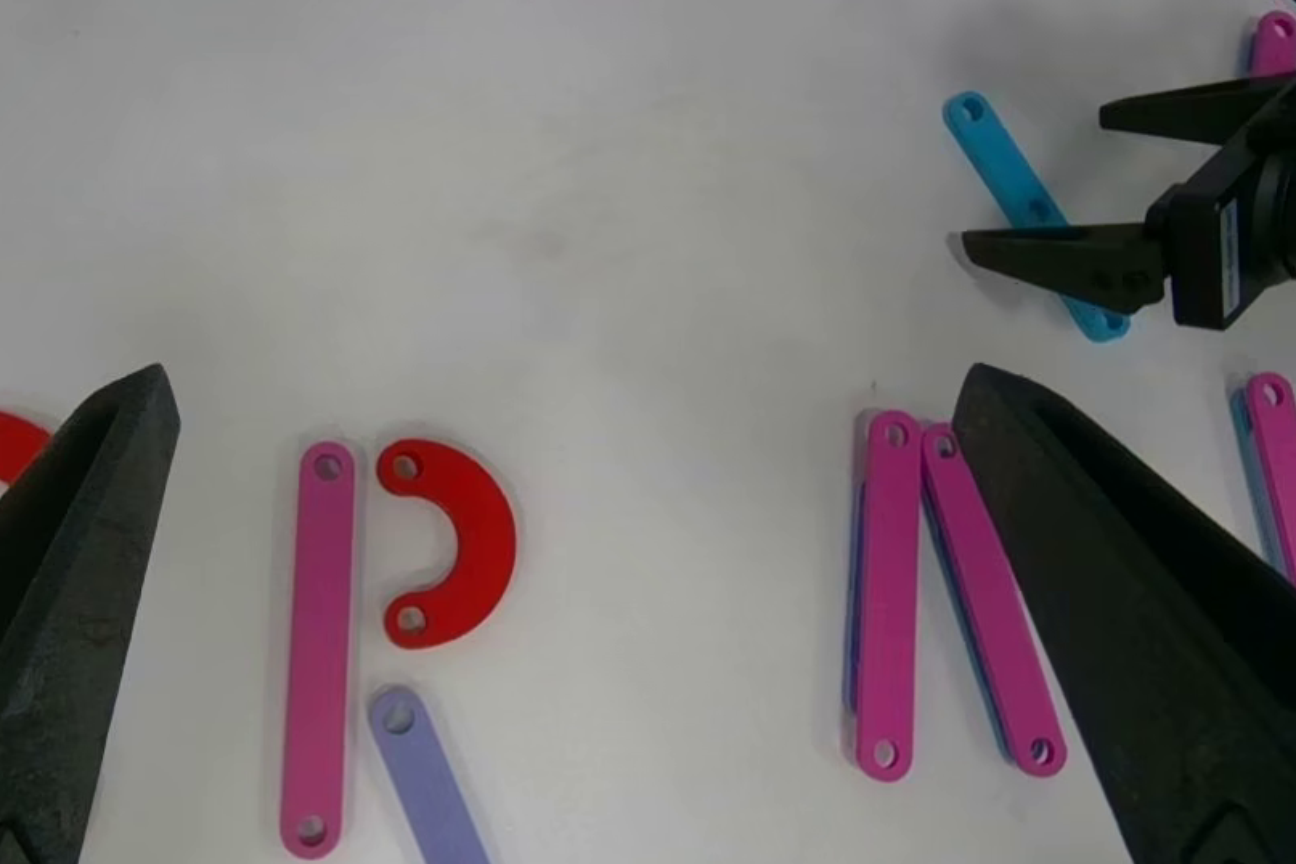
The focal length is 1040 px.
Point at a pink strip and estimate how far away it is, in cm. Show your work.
Position in the image: (1007, 660)
Edges: (934, 426), (1043, 776)
Size in pixels = sqrt((1043 - 934)^2 + (776 - 426)^2) = 367 px
Actual size: about 12.9 cm
Distance from the camera = focal length * actual size / size in pixels = 1040 * 12.9 / 367 = 36.6 cm
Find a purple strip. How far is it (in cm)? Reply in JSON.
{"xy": [408, 741], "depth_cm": 32.6}
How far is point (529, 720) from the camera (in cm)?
33.9
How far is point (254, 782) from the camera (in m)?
0.319
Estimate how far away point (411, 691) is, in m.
0.334
